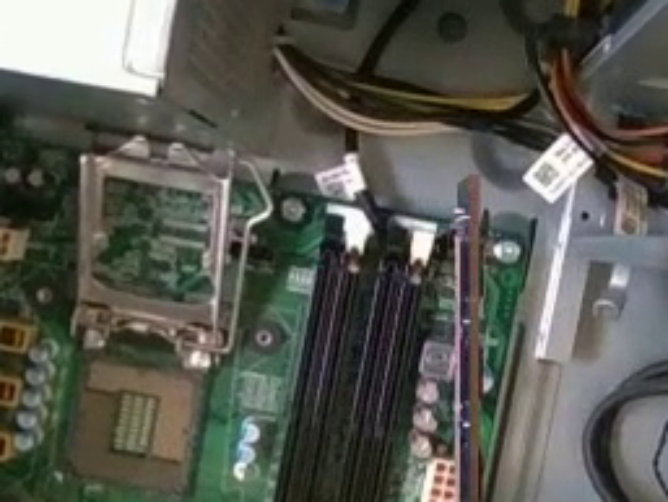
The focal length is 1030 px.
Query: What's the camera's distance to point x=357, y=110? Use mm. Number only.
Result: 337
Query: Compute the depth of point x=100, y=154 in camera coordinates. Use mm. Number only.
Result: 322
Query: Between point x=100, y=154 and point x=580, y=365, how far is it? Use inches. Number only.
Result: 6.8
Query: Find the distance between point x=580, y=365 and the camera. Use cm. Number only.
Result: 35.0
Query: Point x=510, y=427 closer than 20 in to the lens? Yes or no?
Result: Yes.
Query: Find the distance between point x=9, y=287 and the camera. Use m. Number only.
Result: 0.349
